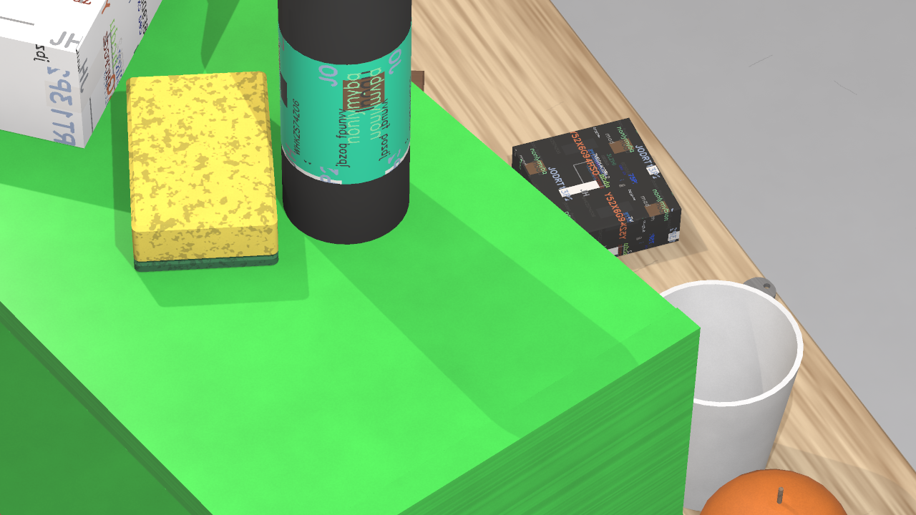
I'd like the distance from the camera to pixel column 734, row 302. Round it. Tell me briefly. Approximately 1.9 m.
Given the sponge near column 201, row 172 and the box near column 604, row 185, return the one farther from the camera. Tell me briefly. Farther: the box
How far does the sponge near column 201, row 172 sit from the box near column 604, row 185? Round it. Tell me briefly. That's roughly 0.4 m.
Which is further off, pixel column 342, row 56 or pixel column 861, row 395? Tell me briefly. I'd go with pixel column 861, row 395.
